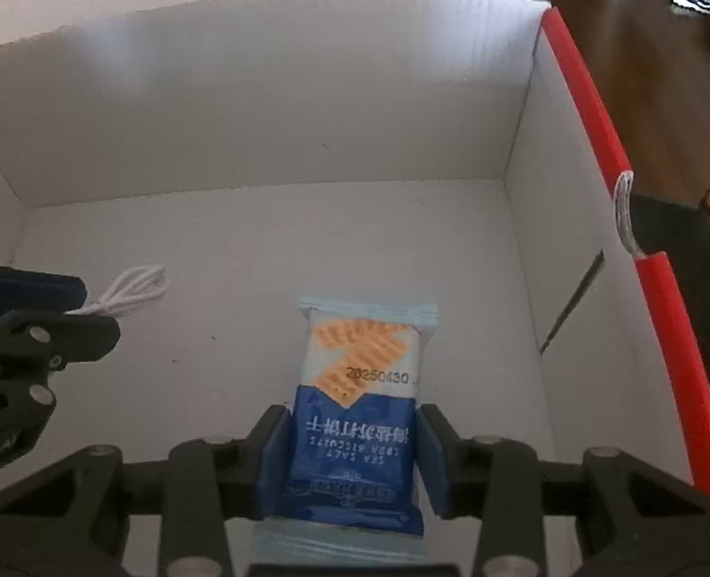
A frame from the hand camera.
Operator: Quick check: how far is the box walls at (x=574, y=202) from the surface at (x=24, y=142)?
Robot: 255 mm.
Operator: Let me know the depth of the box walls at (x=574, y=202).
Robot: 175 mm.
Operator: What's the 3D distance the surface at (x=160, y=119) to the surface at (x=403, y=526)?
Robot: 201 mm.
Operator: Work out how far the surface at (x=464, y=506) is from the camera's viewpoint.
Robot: 98 mm.
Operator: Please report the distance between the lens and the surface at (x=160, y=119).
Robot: 231 mm.
